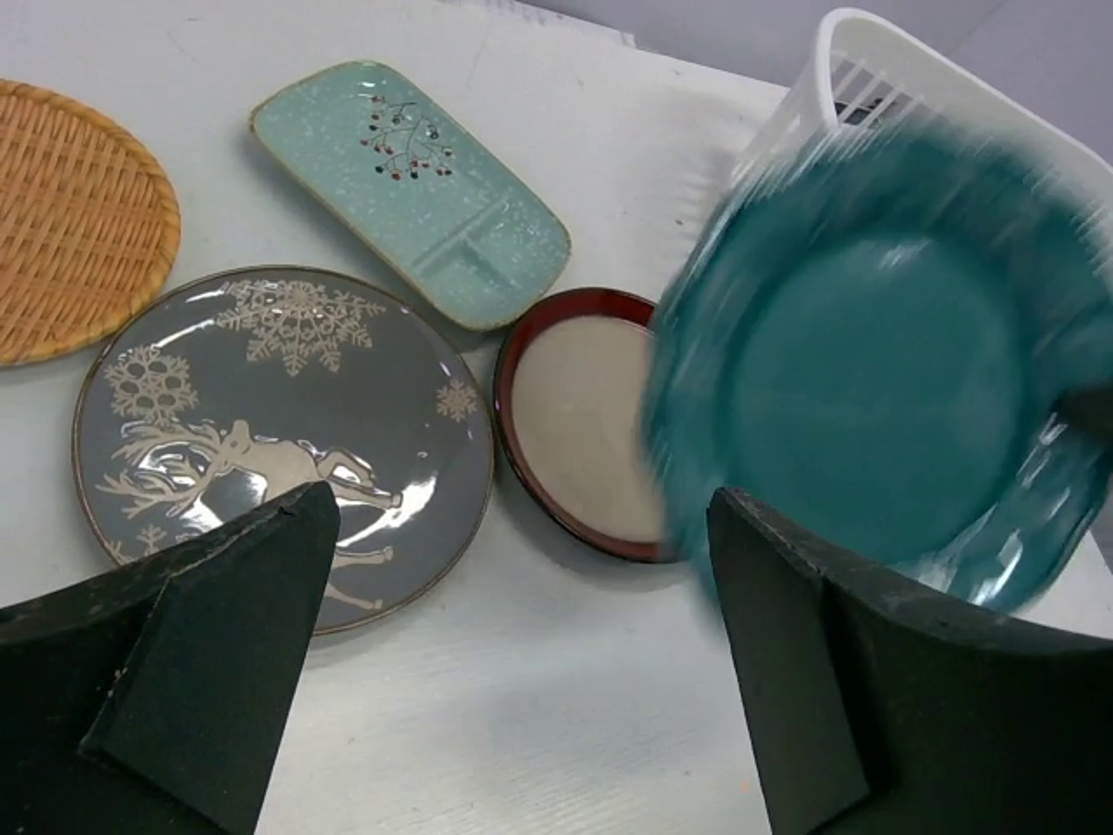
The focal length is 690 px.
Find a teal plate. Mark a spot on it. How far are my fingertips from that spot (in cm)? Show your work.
Where the fingertips would meet: at (518, 501), depth ≈ 14.9 cm
Teal plate: at (353, 131), depth ≈ 47.6 cm
Forward = object depth - fingertip depth = 47.6 - 14.9 = 32.7 cm
Right of the fingertips ≈ -12.7 cm
Down from the fingertips ≈ -22.2 cm
Distance = √(forward² + right² + down²) = √(32.7² + (-12.7)² + (-22.2)²) = 41.5 cm
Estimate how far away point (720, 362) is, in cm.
26.2
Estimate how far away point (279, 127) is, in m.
0.442
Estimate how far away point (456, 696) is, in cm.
36.7
